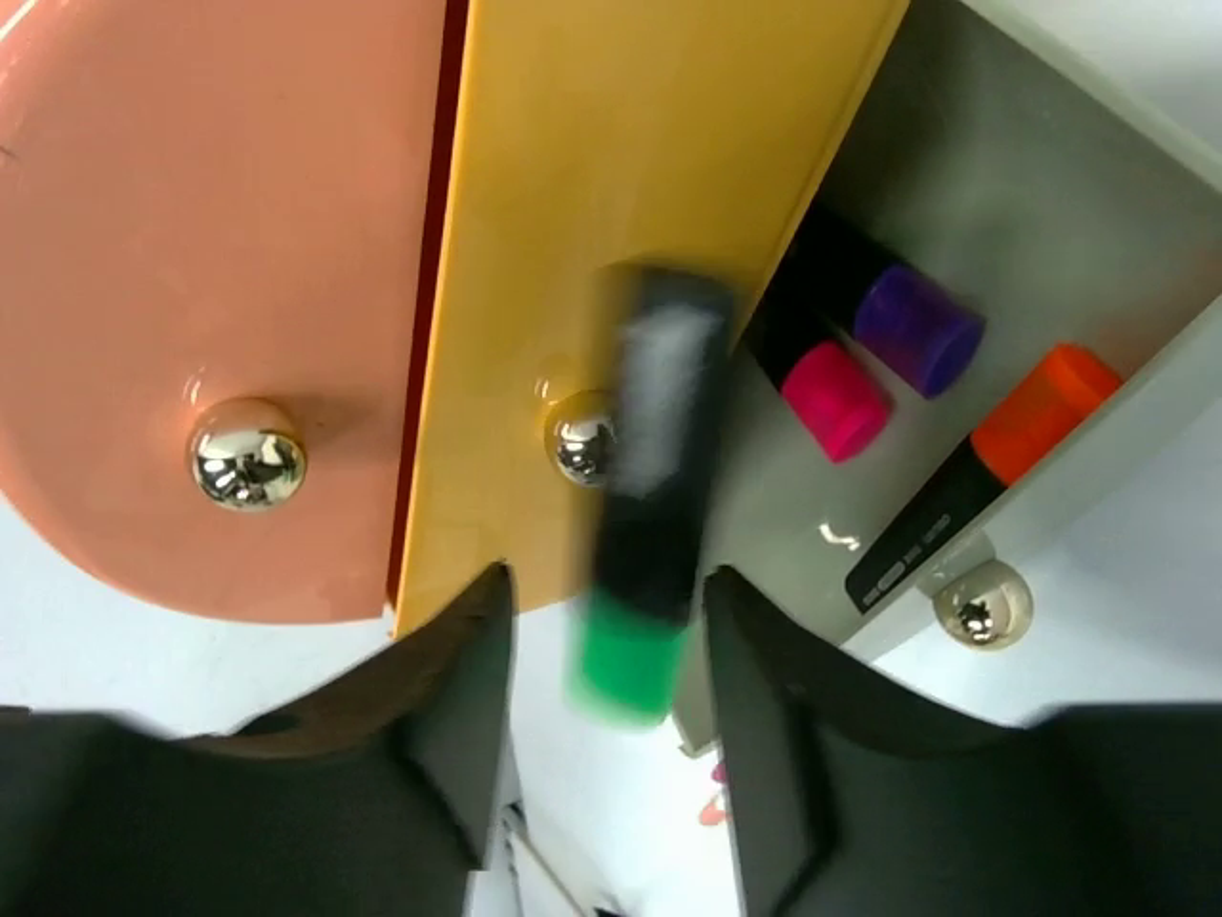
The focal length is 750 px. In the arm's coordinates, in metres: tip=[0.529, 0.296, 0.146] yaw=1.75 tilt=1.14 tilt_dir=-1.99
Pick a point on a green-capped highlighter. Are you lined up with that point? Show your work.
Green-capped highlighter: pixel (640, 575)
Where the gripper would land, going straight down: (695, 555)
Offset right in the image ≈ -0.008 m
Offset up in the image ≈ -0.006 m
Image right, in the arm's axes = (cos(yaw), sin(yaw)) = (cos(1.75), sin(1.75)) = (-0.178, 0.984)
Image up, in the arm's axes = (-sin(yaw), cos(yaw)) = (-0.984, -0.178)
Move = offset right × image right + offset up × image up = -0.008 × (-0.178, 0.984) + (-0.006) × (-0.984, -0.178) = (0.007, -0.007) m
Target = tip + move = (0.529, 0.296) + (0.007, -0.007) = (0.536, 0.289) m
Distance to move = √(0.007² + (-0.007)²) = 0.010 m
Lined up (within 0.02 m)? 0.010 < 0.02, so yes
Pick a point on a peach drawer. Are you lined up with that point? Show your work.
Peach drawer: pixel (212, 251)
Where the gripper would land, going straight down: (695, 555)
Offset right in the image ≈ -0.027 m
Offset up in the image ≈ 0.063 m
Image right, in the arm's axes = (cos(yaw), sin(yaw)) = (cos(1.75), sin(1.75)) = (-0.178, 0.984)
Image up, in the arm's axes = (-sin(yaw), cos(yaw)) = (-0.984, -0.178)
Move = offset right × image right + offset up × image up = -0.027 × (-0.178, 0.984) + 0.063 × (-0.984, -0.178) = (-0.057, -0.038) m
Target = tip + move = (0.529, 0.296) + (-0.057, -0.038) = (0.472, 0.258) m
Distance to move = √((-0.057)² + (-0.038)²) = 0.069 m
Lined up (within 0.02 m)? 0.069 ≥ 0.02, so no
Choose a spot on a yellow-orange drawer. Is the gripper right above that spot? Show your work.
Yellow-orange drawer: pixel (611, 172)
Where the gripper would land, going straight down: (695, 555)
Offset right in the image ≈ -0.005 m
Offset up in the image ≈ 0.075 m
Image right, in the arm's axes = (cos(yaw), sin(yaw)) = (cos(1.75), sin(1.75)) = (-0.178, 0.984)
Image up, in the arm's axes = (-sin(yaw), cos(yaw)) = (-0.984, -0.178)
Move = offset right × image right + offset up × image up = -0.005 × (-0.178, 0.984) + 0.075 × (-0.984, -0.178) = (-0.073, -0.018) m
Target = tip + move = (0.529, 0.296) + (-0.073, -0.018) = (0.456, 0.278) m
Distance to move = √((-0.073)² + (-0.018)²) = 0.075 m
Lined up (within 0.02 m)? 0.075 ≥ 0.02, so no
